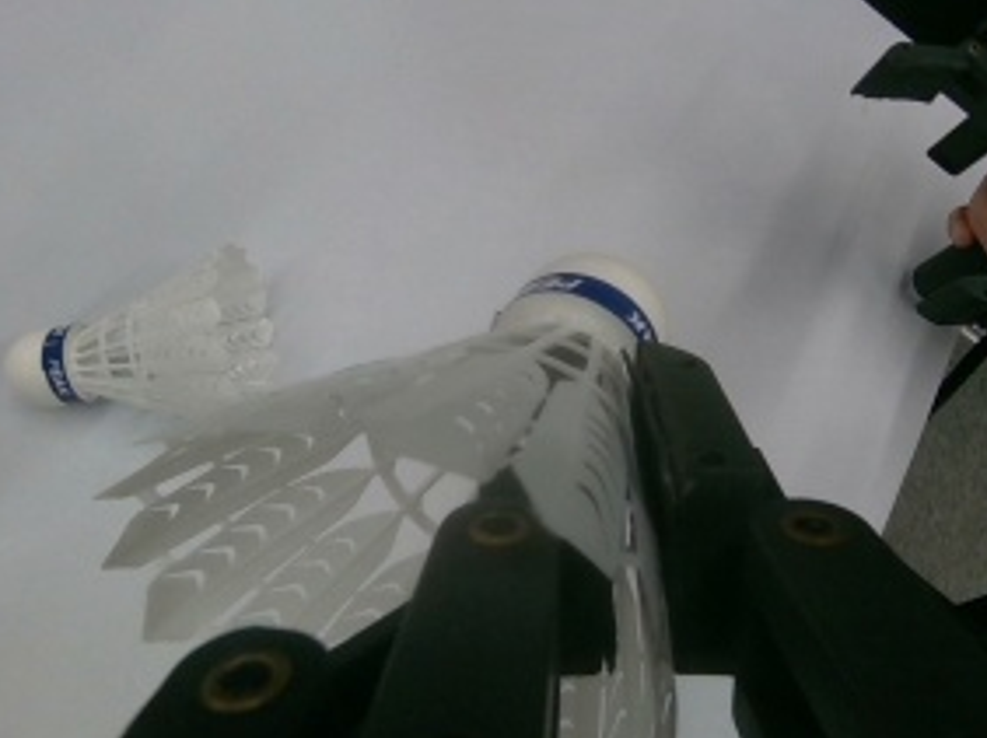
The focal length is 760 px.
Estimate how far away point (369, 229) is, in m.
0.318
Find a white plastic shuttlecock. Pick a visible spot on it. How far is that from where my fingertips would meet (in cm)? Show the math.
Where the fingertips would meet: pixel (604, 410), depth ≈ 11.4 cm
White plastic shuttlecock: pixel (169, 355), depth ≈ 23.0 cm
Forward = object depth - fingertip depth = 23.0 - 11.4 = 11.6 cm
Right of the fingertips ≈ -12.2 cm
Down from the fingertips ≈ -0.9 cm
Straight-line distance = √(forward² + right² + down²) = √(11.6² + (-12.2)² + (-0.9)²) = 16.9 cm
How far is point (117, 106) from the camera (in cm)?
30.0
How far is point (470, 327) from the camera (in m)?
0.319
